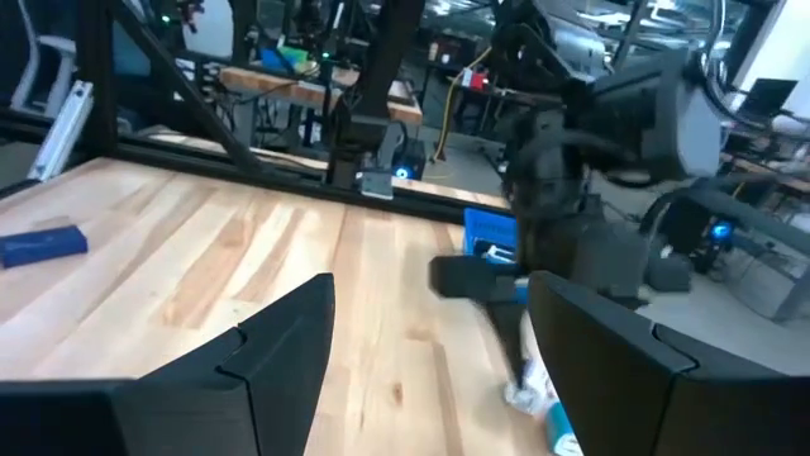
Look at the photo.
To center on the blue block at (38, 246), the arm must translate left.
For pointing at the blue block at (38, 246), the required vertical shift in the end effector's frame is down.
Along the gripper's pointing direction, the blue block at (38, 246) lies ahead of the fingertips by 25 centimetres.
